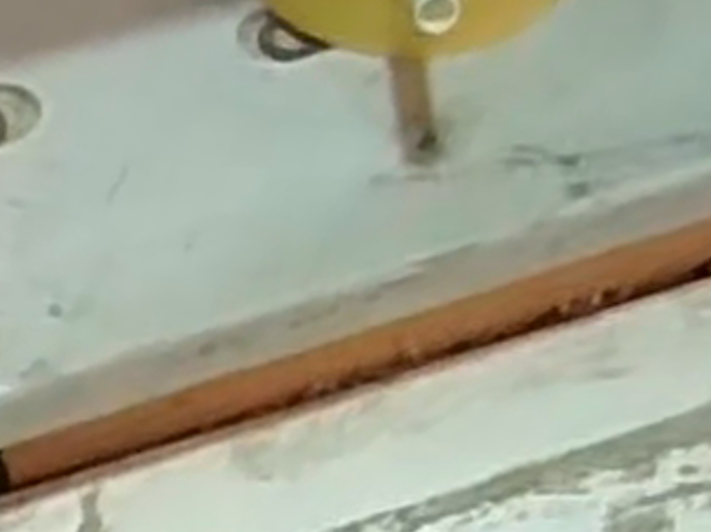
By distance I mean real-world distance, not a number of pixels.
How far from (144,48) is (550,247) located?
100 mm

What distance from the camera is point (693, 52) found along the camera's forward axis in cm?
40.2

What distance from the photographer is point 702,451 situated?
40.6cm

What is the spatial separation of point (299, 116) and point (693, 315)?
0.11 meters

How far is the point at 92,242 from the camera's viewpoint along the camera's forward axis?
1.168 feet

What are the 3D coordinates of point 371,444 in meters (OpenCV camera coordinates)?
(0.003, 0.040, 0.399)

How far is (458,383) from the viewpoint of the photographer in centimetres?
41.0

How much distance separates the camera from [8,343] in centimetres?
34.1

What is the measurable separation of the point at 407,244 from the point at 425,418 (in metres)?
0.06

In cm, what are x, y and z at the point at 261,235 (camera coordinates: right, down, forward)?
(-1.9, -0.6, 36.1)

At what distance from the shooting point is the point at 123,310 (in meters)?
0.35

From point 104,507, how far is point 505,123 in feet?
0.40

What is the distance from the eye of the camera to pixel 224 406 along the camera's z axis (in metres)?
0.40

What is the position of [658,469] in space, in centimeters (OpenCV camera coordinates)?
(6.7, 4.6, 40.2)

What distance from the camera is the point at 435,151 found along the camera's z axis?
37.9 cm

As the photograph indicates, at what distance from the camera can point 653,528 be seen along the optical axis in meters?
0.39

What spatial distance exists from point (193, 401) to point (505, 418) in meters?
0.07
